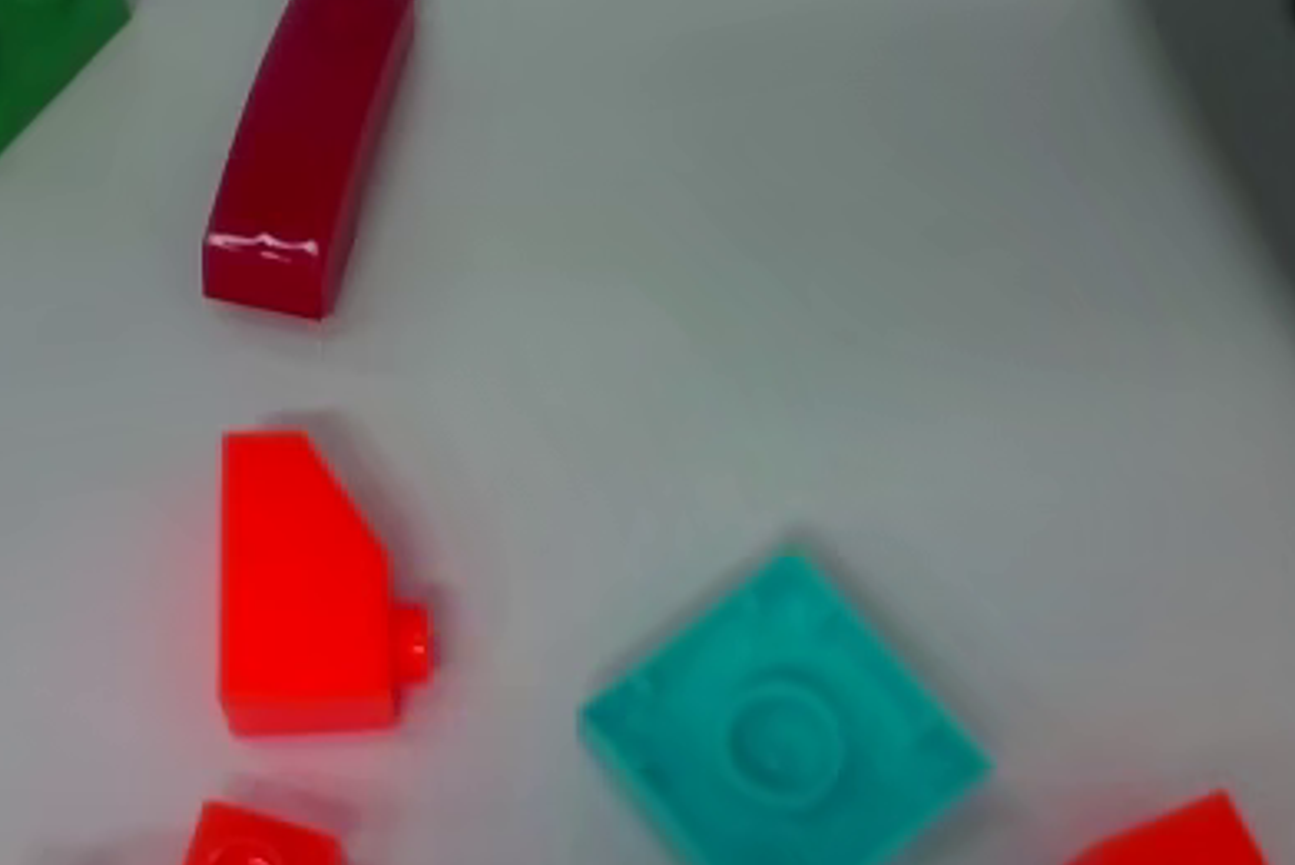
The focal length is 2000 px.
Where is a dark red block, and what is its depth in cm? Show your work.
Position in the image: (276, 240)
Opposite edges: (243, 117), (373, 156)
Size in the image = √((373 − 243)² + (156 − 117)²) = 136 px
Actual size ≈ 1.7 cm
Depth = focal length × actual size / size in the image = 2000 × 1.7 / 136 = 25.0 cm
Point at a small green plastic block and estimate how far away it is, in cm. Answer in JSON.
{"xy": [34, 18], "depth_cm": 26.3}
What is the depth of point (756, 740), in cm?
21.7
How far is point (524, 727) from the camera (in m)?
0.228
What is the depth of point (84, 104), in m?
0.268
